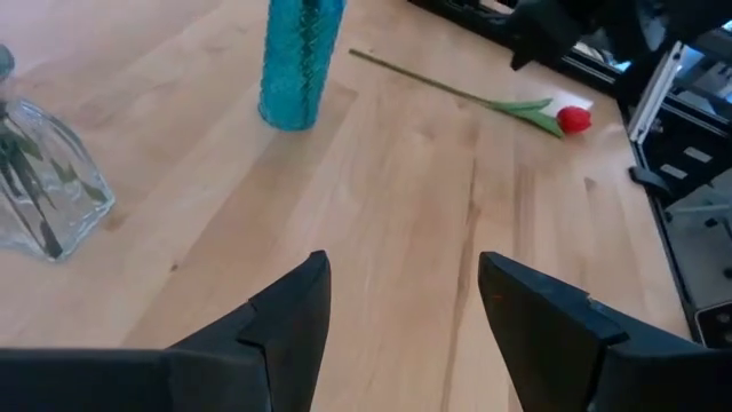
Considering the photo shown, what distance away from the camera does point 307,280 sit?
8.3 cm

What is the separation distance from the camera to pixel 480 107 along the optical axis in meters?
0.456

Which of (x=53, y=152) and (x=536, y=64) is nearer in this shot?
(x=53, y=152)

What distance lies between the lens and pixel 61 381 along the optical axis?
3.5 cm

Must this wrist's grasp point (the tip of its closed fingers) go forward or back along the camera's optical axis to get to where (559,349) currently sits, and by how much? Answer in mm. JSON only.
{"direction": "back", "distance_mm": 42}

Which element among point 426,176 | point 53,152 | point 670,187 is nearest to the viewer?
point 53,152

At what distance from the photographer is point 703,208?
2.004 m

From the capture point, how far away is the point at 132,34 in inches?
13.42

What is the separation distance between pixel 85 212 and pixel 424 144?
0.287m

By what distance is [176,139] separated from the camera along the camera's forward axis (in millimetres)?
290

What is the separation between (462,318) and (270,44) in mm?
255

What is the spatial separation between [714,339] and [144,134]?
496mm

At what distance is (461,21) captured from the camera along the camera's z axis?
581mm

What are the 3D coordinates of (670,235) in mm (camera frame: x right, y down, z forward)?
(346, 29, 421)

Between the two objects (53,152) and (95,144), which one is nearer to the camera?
(53,152)

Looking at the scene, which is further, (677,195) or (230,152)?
(677,195)

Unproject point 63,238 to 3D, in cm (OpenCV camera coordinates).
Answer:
(-18.4, 1.7, 22.0)

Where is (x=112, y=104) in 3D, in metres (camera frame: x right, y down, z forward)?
(-0.202, -0.083, 0.289)

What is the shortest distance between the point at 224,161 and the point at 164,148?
0.045 metres

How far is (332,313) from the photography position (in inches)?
9.75

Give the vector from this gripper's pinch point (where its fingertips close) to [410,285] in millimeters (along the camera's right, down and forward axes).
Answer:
(20, 38, 169)

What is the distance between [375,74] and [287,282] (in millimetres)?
383

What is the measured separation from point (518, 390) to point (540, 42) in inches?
13.33

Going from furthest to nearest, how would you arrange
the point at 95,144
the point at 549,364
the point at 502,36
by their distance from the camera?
the point at 502,36 > the point at 95,144 > the point at 549,364

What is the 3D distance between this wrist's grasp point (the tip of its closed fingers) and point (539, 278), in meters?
0.038

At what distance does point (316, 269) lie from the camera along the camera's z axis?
9.1cm

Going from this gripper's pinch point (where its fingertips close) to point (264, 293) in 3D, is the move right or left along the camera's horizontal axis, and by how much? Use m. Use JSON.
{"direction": "left", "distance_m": 0.032}
